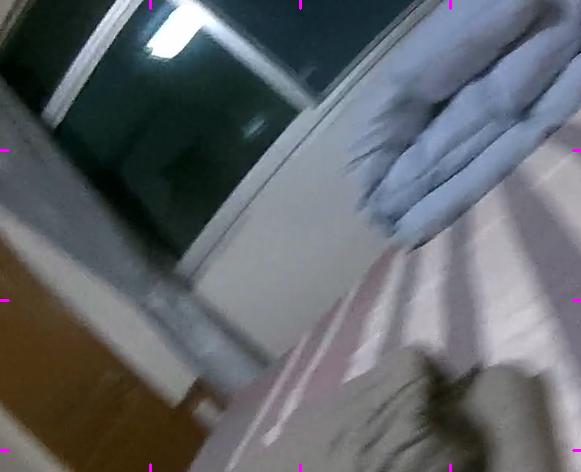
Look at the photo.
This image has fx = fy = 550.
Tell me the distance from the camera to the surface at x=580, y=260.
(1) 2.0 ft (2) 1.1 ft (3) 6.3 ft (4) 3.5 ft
(2)
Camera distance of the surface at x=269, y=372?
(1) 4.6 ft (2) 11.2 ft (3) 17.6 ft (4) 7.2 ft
(1)
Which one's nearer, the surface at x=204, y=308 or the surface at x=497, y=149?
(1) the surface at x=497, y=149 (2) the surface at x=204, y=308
(1)
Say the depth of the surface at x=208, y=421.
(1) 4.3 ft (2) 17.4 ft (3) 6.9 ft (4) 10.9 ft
(3)
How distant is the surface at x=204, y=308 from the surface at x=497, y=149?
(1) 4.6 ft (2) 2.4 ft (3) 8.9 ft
(1)
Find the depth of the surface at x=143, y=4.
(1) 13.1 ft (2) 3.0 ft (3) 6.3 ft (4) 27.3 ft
(3)
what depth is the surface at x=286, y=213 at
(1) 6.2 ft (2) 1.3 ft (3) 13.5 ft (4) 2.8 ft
(1)
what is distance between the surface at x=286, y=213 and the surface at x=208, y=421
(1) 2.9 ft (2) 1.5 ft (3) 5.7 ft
(1)
